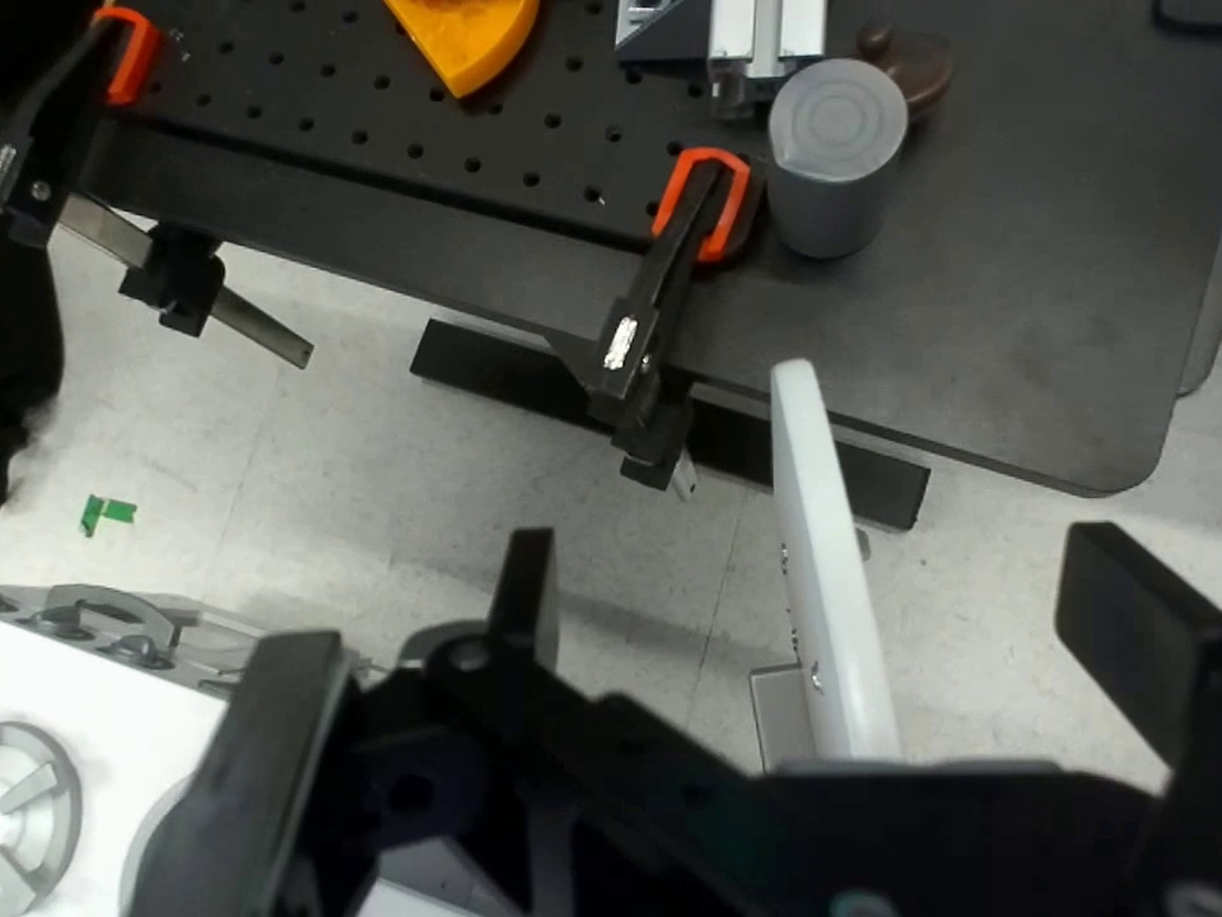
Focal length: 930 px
Query: How big is the grey cylinder along its longest side?
Result: Approx. 2.7 in.
Query: What's the grey cylinder's width?
Result: Approx. 1.6 in.
Query: Is the black-and-orange clamp at pixel <88, 84> farther from the camera than the grey cylinder, or is it the other way around?
Result: The black-and-orange clamp.
Query: What's the as-the-crow-flies distance from the black-and-orange clamp at pixel <88, 84> to the grey cylinder at pixel <840, 103>?
Result: Approx. 12.4 in.
